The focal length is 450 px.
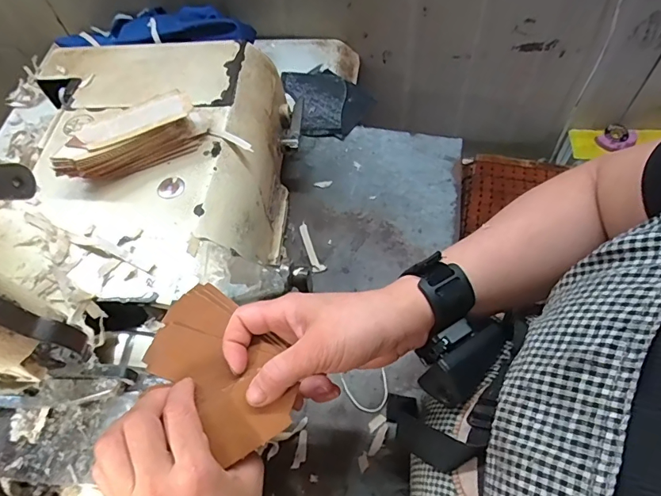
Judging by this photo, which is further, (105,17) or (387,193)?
(105,17)

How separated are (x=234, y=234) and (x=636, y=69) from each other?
0.65 m

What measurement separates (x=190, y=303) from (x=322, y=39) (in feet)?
1.67

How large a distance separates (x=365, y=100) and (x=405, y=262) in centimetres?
25.3

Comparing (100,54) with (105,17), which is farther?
(105,17)

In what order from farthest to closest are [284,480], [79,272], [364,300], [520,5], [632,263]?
[520,5] > [284,480] > [79,272] > [364,300] > [632,263]

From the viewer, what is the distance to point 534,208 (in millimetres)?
336

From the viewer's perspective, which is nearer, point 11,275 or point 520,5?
point 11,275

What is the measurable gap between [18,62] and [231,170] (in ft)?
2.06

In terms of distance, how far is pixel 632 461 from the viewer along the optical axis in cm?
16.9

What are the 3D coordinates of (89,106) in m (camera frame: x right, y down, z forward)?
(-0.253, -0.149, 0.475)

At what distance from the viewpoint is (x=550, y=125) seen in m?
0.77

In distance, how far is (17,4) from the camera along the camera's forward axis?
69.9 centimetres

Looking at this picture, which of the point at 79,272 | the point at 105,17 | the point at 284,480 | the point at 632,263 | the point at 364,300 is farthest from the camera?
the point at 105,17

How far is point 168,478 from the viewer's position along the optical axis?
25.1 centimetres

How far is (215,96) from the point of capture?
47.2cm

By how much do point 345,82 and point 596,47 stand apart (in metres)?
0.37

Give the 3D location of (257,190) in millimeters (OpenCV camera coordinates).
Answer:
(-74, -58, 459)

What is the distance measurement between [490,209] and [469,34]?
0.872 ft

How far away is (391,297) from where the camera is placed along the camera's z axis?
0.983ft

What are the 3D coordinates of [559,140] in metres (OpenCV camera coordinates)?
(0.406, -0.190, 0.800)

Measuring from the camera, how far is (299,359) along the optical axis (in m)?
0.28

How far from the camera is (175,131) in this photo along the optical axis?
1.367ft
